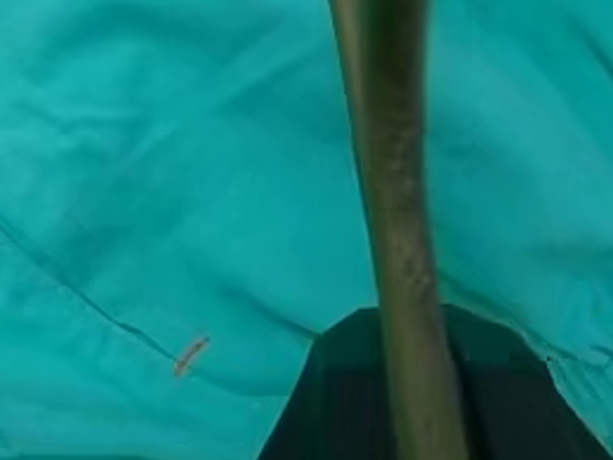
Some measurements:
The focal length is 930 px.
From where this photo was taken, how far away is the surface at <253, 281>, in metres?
0.138 metres, roughly.
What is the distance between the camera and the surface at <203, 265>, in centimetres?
I'd say 13.8 centimetres.
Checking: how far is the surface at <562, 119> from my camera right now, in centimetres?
The depth is 13.7 centimetres.
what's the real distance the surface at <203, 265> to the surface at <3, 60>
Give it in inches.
About 1.7 inches apart.
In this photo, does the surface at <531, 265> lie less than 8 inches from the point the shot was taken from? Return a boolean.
True
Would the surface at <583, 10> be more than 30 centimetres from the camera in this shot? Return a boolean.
False
